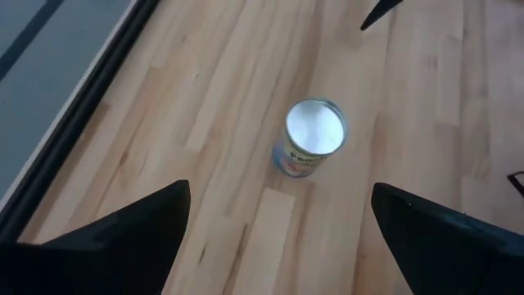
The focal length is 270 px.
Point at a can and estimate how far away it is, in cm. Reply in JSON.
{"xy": [313, 138], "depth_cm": 27.9}
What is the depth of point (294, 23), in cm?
45.3
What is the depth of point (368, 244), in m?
0.343
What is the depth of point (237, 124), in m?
0.378
